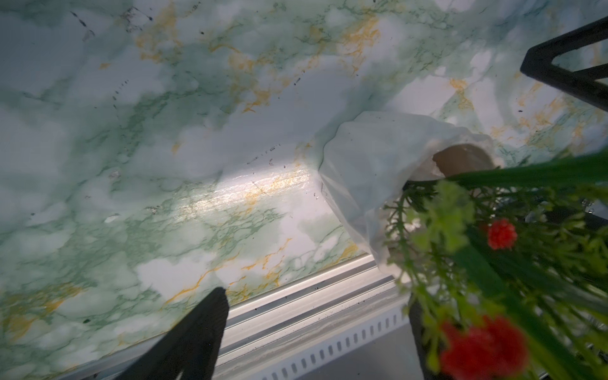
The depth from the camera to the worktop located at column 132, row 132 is 5.0 inches.
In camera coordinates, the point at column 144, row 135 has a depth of 5.1 inches.
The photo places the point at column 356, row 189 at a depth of 4.5 inches.
